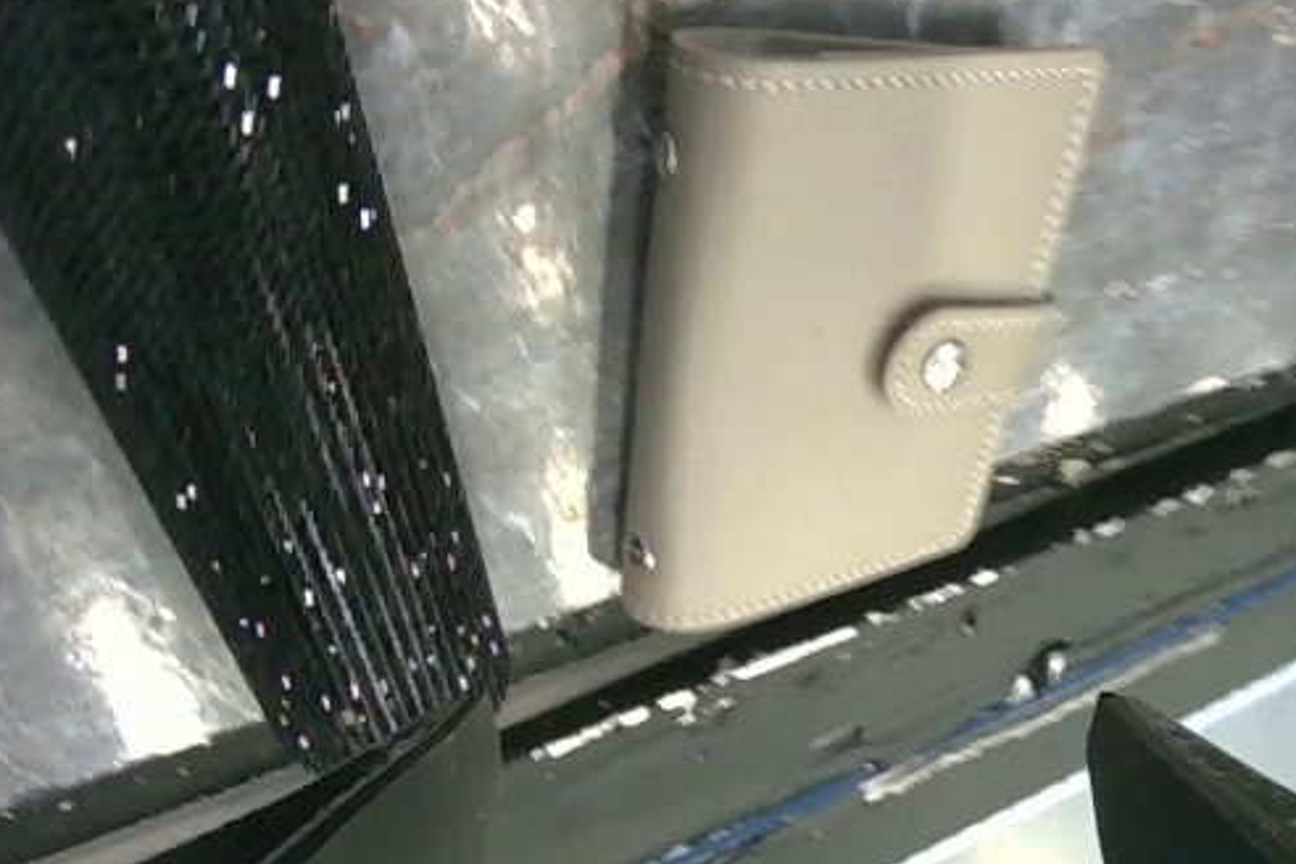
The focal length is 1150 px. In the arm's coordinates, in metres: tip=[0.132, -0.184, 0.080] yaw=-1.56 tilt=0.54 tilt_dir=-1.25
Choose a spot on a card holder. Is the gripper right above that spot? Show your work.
Card holder: pixel (867, 164)
Where the gripper would land: (574, 430)
Offset right in the picture ≈ 0.045 m
Offset up in the picture ≈ 0.046 m
Picture right, in the arm's axes = (cos(yaw), sin(yaw)) = (cos(-1.56), sin(-1.56)) = (0.011, -1.000)
Picture up, in the arm's axes = (-sin(yaw), cos(yaw)) = (1.000, 0.011)
Move = offset right × picture right + offset up × picture up = 0.045 × (0.011, -1.000) + 0.046 × (1.000, 0.011) = (0.046, -0.044) m
New position = tip + move = (0.132, -0.184) + (0.046, -0.044) = (0.178, -0.228) m
Distance to move = √(0.046² + (-0.044)²) = 0.064 m
Lined up (within 0.02 m)? 0.064 ≥ 0.02, so no
